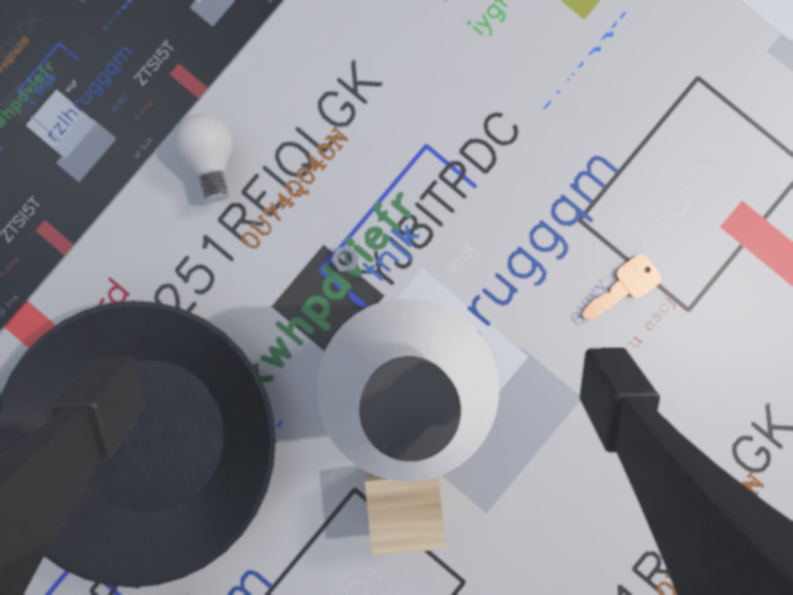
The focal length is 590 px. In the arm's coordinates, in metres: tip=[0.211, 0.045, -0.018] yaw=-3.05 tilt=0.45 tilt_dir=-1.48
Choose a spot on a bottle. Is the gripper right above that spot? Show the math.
Bottle: pixel (408, 389)
Where the gripper would land: (371, 360)
Offset right in the picture ≈ 0.012 m
Offset up in the picture ≈ -0.007 m
Picture right, in the arm's axes = (cos(yaw), sin(yaw)) = (cos(-3.05), sin(-3.05)) = (-0.996, -0.091)
Picture up, in the arm's axes = (-sin(yaw), cos(yaw)) = (0.091, -0.996)
Move = offset right × picture right + offset up × picture up = 0.012 × (-0.996, -0.091) + (-0.007) × (0.091, -0.996) = (-0.013, 0.006) m
Goal = tip + move = (0.211, 0.045) + (-0.013, 0.006) = (0.198, 0.051) m
Distance to move = √((-0.013)² + 0.006²) = 0.014 m
Lined up (within 0.02 m)? 0.014 < 0.02, so yes
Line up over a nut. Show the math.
Nut: pixel (343, 251)
Where the gripper would land: (371, 360)
Offset right in the picture ≈ -0.021 m
Offset up in the picture ≈ 0.050 m
Picture right, in the arm's axes = (cos(yaw), sin(yaw)) = (cos(-3.05), sin(-3.05)) = (-0.996, -0.091)
Picture up, in the arm's axes = (-sin(yaw), cos(yaw)) = (0.091, -0.996)
Move = offset right × picture right + offset up × picture up = -0.021 × (-0.996, -0.091) + 0.050 × (0.091, -0.996) = (0.025, -0.048) m
Goal = tip + move = (0.211, 0.045) + (0.025, -0.048) = (0.236, -0.003) m
Distance to move = √(0.025² + (-0.048)²) = 0.054 m
Lined up already (within 0.02 m)? 0.054 ≥ 0.02, so no
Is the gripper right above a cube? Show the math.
Cube: pixel (404, 515)
Where the gripper would land: (371, 360)
Offset right in the picture ≈ 0.011 m
Offset up in the picture ≈ -0.084 m
Picture right, in the arm's axes = (cos(yaw), sin(yaw)) = (cos(-3.05), sin(-3.05)) = (-0.996, -0.091)
Picture up, in the arm's axes = (-sin(yaw), cos(yaw)) = (0.091, -0.996)
Move = offset right × picture right + offset up × picture up = 0.011 × (-0.996, -0.091) + (-0.084) × (0.091, -0.996) = (-0.019, 0.083) m
Goal = tip + move = (0.211, 0.045) + (-0.019, 0.083) = (0.192, 0.128) m
Distance to move = √((-0.019)² + 0.083²) = 0.085 m
Lined up (within 0.02 m)? 0.085 ≥ 0.02, so no
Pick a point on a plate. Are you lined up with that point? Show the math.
Plate: pixel (170, 453)
Where the gripper would land: (371, 360)
Offset right in the picture ≈ -0.118 m
Offset up in the picture ≈ -0.059 m
Picture right, in the arm's axes = (cos(yaw), sin(yaw)) = (cos(-3.05), sin(-3.05)) = (-0.996, -0.091)
Picture up, in the arm's axes = (-sin(yaw), cos(yaw)) = (0.091, -0.996)
Move = offset right × picture right + offset up × picture up = -0.118 × (-0.996, -0.091) + (-0.059) × (0.091, -0.996) = (0.112, 0.070) m
Goal = tip + move = (0.211, 0.045) + (0.112, 0.070) = (0.323, 0.115) m
Distance to move = √(0.112² + 0.070²) = 0.132 m
Lined up (within 0.02 m)? 0.132 ≥ 0.02, so no
